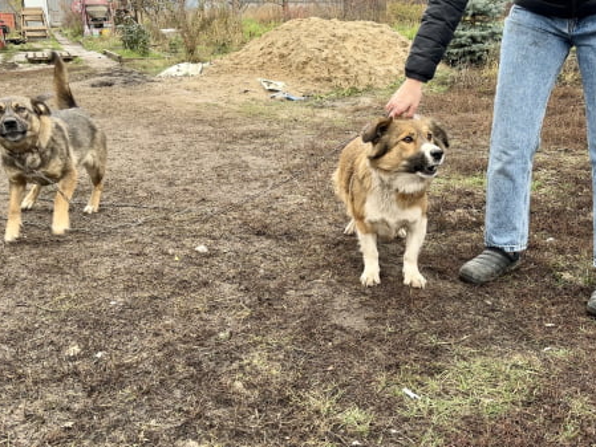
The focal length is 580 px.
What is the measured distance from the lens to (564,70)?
11.4m

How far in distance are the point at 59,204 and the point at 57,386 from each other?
91.7 inches

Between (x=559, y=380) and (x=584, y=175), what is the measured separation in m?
3.88

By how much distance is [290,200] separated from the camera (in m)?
5.29

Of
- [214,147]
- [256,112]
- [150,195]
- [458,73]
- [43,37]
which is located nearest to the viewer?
[150,195]

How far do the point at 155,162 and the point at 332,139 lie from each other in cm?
241

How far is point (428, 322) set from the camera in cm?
308

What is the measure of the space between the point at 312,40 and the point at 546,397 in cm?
1205

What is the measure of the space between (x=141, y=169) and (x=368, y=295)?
3.93 metres

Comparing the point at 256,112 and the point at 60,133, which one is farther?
the point at 256,112

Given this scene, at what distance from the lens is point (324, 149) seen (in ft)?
24.0

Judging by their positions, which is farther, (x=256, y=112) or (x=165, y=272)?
(x=256, y=112)

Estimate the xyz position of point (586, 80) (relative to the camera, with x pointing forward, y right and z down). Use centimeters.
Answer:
(309, 157, -78)

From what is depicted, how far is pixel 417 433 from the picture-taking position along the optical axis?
88.4 inches

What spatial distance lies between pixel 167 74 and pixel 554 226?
1138cm

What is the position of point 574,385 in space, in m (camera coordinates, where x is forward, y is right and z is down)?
(2.49, 1.21, 0.71)

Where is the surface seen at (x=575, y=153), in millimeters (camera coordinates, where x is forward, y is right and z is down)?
(6719, 3277, -831)

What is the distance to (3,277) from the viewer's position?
377 cm

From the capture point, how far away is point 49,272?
384 cm

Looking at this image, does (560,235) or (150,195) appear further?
(150,195)

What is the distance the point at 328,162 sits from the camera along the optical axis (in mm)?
6597

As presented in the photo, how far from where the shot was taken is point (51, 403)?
2482 mm

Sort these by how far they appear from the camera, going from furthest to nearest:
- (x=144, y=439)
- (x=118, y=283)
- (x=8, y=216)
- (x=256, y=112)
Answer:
(x=256, y=112)
(x=8, y=216)
(x=118, y=283)
(x=144, y=439)
